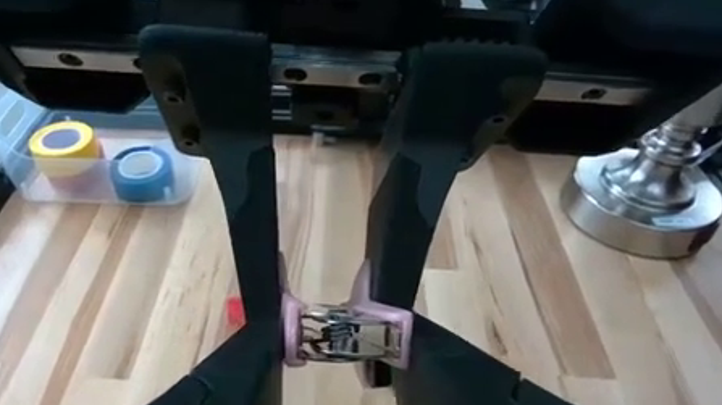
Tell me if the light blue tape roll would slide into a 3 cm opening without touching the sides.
No.
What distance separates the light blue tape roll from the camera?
51.9 cm.
